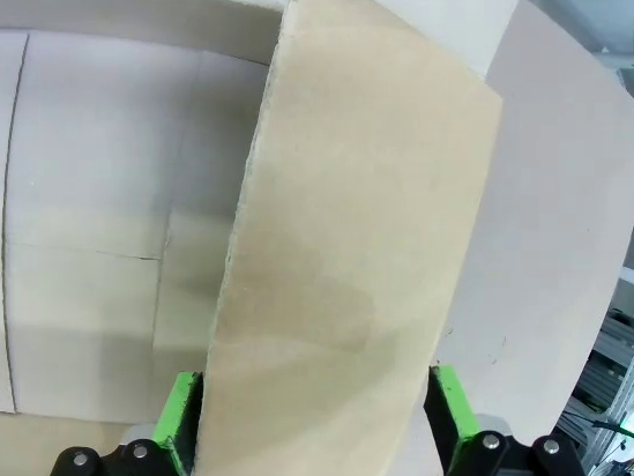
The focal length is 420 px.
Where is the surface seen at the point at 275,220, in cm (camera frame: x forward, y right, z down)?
(11.0, -1.1, -0.5)

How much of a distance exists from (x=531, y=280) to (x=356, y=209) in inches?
12.39

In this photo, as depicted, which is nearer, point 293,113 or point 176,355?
point 293,113

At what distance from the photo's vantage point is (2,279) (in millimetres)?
199

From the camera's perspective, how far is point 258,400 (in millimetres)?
119

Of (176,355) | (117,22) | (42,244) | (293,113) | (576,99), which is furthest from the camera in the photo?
(576,99)

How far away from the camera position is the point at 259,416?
120 mm

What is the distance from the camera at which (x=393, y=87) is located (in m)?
0.12

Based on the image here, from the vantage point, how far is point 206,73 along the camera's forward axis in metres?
0.22

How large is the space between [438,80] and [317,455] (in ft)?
0.47

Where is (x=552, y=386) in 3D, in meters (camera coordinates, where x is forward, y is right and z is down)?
(0.446, 0.299, 0.182)

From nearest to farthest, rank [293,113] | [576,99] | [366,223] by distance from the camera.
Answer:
[293,113] < [366,223] < [576,99]

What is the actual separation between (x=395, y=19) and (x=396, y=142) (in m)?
0.04

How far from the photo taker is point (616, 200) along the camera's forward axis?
1.325ft

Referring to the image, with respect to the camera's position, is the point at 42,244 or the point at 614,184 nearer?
the point at 42,244

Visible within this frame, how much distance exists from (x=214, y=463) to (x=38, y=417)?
203mm

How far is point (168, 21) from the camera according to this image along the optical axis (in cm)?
16.0

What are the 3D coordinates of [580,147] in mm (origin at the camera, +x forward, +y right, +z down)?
(354, 262, -93)

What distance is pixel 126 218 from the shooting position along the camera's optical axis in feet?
0.73

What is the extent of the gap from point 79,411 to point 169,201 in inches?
6.27

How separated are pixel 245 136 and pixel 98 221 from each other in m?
0.10

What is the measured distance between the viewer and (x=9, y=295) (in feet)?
0.67

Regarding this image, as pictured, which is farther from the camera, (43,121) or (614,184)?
(614,184)
